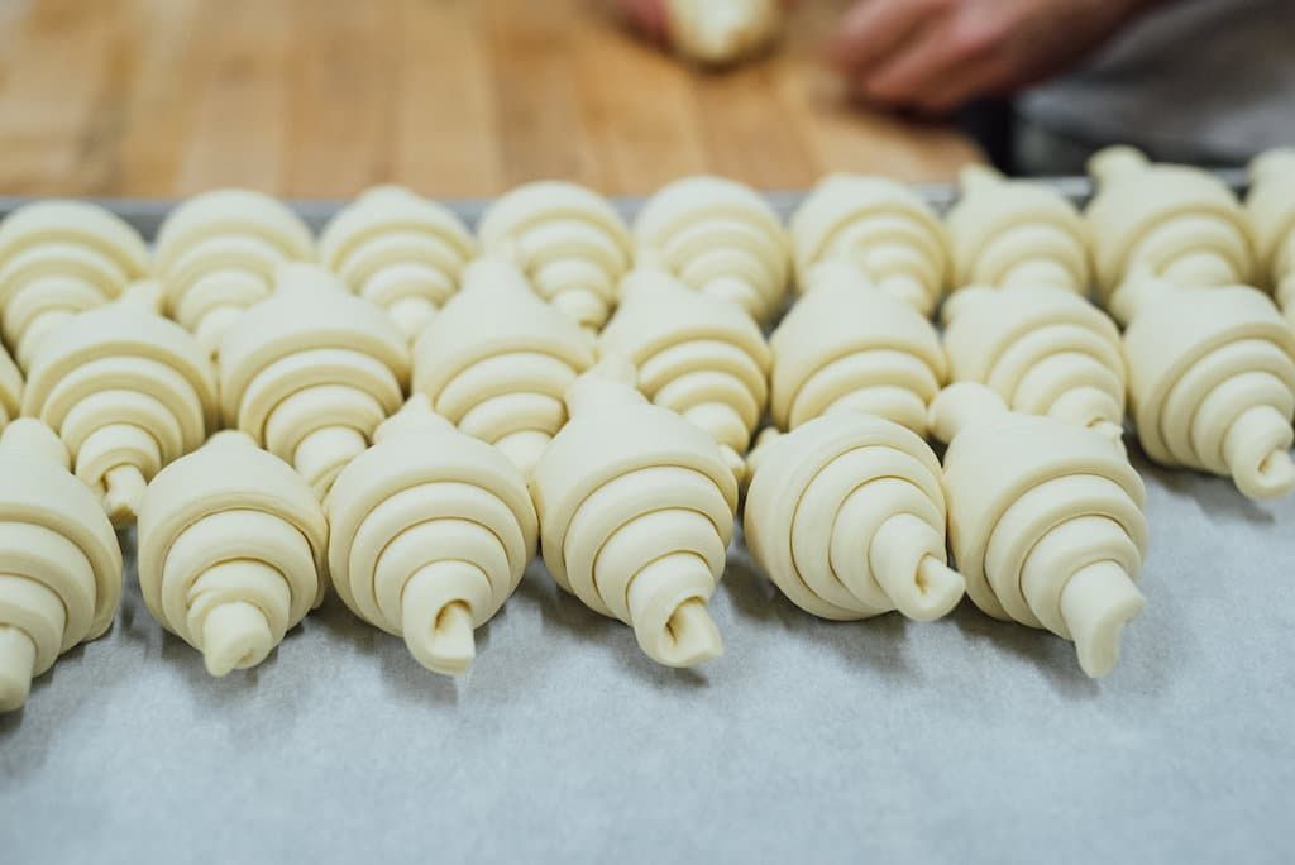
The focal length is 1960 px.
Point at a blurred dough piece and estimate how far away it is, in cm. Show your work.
Pixel: (232, 550)
Edges: (227, 431), (232, 669)
Size in the image = √((232 - 227)² + (669 - 431)²) = 238 px
Real size ≈ 6.8 cm
Depth = focal length · real size / size in the image = 1960 · 6.8 / 238 = 56.0 cm
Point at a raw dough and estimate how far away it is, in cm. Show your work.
Pixel: (638, 516)
Edges: (593, 371), (684, 665)
Size in the image = √((684 - 593)² + (665 - 371)²) = 308 px
Real size ≈ 8.9 cm
Depth = focal length · real size / size in the image = 1960 · 8.9 / 308 = 56.6 cm
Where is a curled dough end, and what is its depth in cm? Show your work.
Pixel: (1099, 613)
Edges: (1093, 678), (1103, 562)
Size in the image = √((1103 - 1093)² + (678 - 562)²) = 116 px
Real size ≈ 3.2 cm
Depth = focal length · real size / size in the image = 1960 · 3.2 / 116 = 54.1 cm
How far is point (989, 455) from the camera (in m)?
0.58
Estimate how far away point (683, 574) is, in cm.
55.3
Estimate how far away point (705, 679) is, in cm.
57.2
